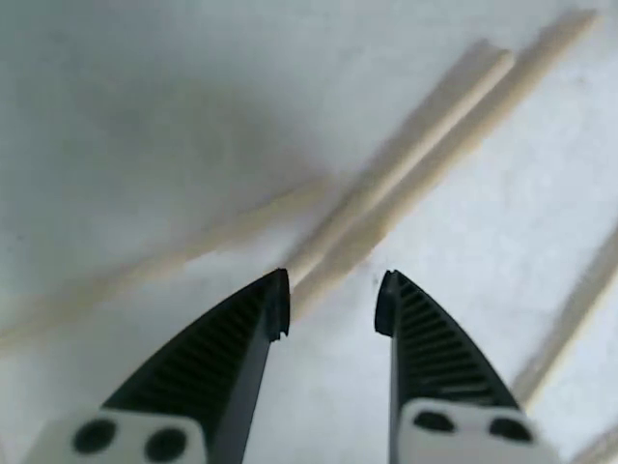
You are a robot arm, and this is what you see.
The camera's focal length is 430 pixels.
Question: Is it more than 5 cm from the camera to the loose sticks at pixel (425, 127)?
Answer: yes

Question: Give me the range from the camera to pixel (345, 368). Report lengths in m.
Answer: 0.145 m or so.

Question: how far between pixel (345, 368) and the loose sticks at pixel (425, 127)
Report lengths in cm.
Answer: approx 8.2 cm

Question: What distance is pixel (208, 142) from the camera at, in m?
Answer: Its depth is about 0.117 m.

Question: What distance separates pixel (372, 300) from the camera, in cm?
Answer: Roughly 13.5 cm from the viewpoint.

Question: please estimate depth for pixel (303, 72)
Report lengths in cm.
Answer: 11.0 cm from the camera.

